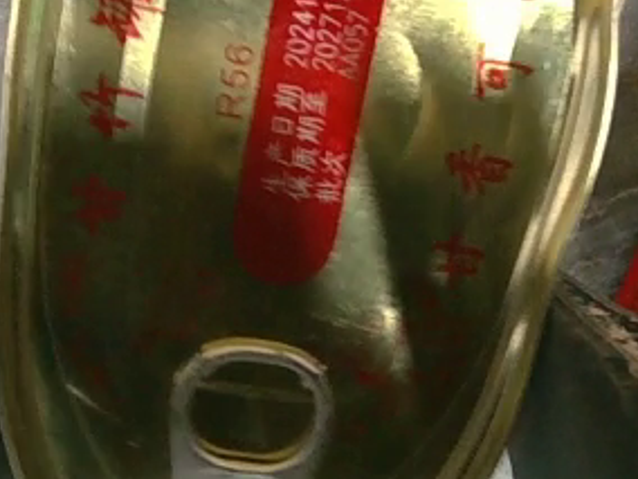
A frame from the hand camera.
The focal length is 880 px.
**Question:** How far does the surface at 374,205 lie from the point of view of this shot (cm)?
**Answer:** 11.1 centimetres

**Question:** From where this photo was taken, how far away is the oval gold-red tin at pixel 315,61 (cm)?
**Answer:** 10.6 centimetres

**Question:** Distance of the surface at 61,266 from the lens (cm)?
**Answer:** 11.1 centimetres

